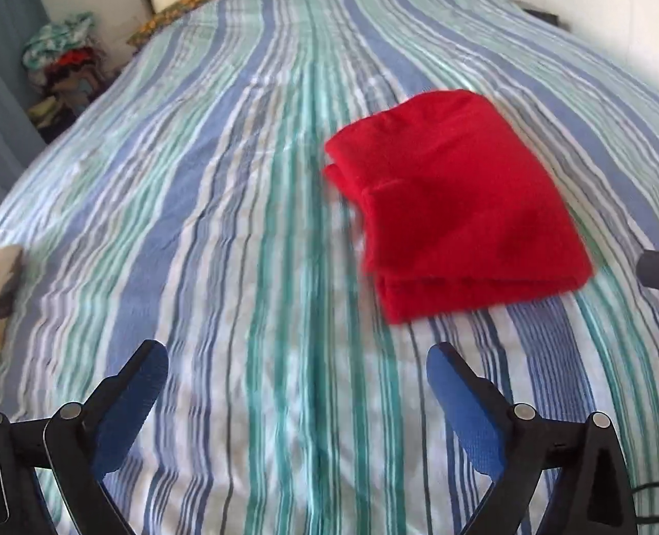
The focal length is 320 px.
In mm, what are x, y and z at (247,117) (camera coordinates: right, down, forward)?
(-120, -225, 425)

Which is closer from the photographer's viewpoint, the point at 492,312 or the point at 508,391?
the point at 508,391

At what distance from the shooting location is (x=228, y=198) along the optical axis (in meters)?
0.31

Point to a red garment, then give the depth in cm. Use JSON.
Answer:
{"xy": [459, 206], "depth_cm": 23.3}

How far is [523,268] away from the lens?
7.87 inches

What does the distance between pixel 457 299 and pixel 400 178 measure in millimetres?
115

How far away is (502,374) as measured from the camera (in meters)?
0.17

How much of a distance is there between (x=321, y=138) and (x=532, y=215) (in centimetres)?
24.9

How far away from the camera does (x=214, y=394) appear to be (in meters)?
0.19

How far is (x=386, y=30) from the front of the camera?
2.396 feet

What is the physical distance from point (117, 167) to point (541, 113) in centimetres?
65.7

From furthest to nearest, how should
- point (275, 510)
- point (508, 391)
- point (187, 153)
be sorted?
point (187, 153)
point (508, 391)
point (275, 510)

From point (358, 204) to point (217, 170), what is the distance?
18.3cm

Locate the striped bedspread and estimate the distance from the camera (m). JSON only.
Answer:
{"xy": [247, 221], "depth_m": 0.283}

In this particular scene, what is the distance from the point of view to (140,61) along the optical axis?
3.181 feet

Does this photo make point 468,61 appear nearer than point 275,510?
No

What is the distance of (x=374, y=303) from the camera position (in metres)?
0.21

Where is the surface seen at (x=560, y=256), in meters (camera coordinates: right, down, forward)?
(0.177, -0.005, 0.195)

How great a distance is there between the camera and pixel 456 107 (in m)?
0.30
